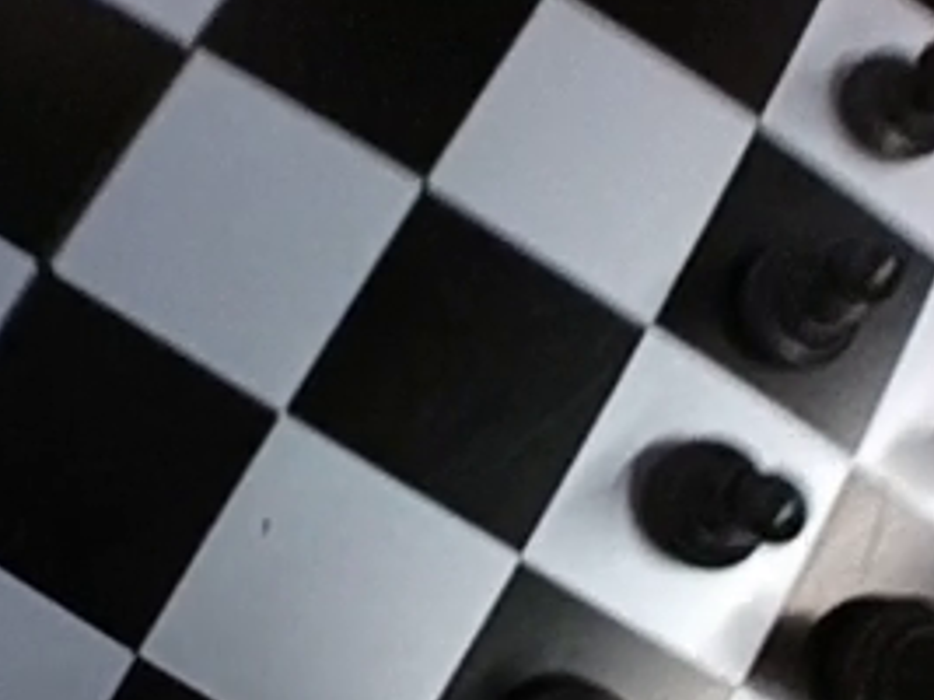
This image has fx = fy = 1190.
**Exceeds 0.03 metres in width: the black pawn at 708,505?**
no

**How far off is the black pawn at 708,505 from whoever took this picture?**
0.131 metres

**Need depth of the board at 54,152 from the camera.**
0.133 metres

